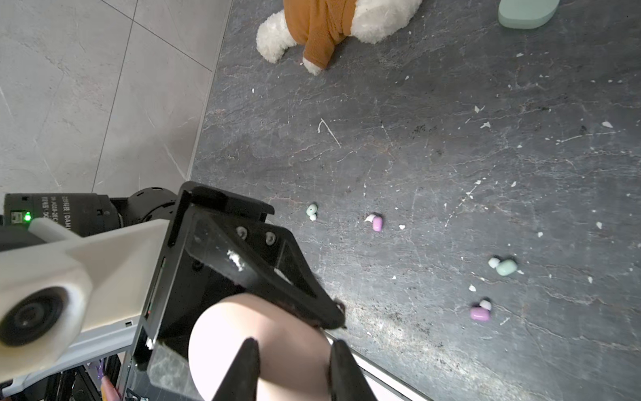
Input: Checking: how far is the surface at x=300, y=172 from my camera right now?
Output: 51.7 cm
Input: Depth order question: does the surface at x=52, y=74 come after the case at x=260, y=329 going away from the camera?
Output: yes
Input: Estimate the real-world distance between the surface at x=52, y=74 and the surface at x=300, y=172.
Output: 50.4 cm
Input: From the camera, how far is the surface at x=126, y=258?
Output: 12.5 cm
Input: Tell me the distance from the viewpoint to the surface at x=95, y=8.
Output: 50.0 cm
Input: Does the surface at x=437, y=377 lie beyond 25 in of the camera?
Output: no
